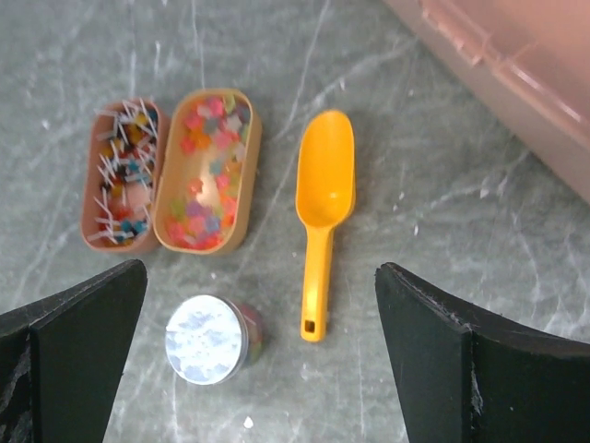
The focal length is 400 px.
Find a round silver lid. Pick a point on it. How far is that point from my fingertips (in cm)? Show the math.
Where the fingertips would meet: pixel (259, 270), depth ≈ 14.9 cm
Round silver lid: pixel (204, 336), depth ≈ 38.0 cm
Ahead = object depth - fingertip depth = 38.0 - 14.9 = 23.1 cm
Right of the fingertips ≈ -6.2 cm
Down from the fingertips ≈ 9.2 cm
Distance = sqrt(ahead^2 + right^2 + down^2) = sqrt(23.1^2 + (-6.2)^2 + 9.2^2) = 25.6 cm
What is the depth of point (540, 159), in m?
0.382
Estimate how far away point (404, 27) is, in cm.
45.8
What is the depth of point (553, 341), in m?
0.073
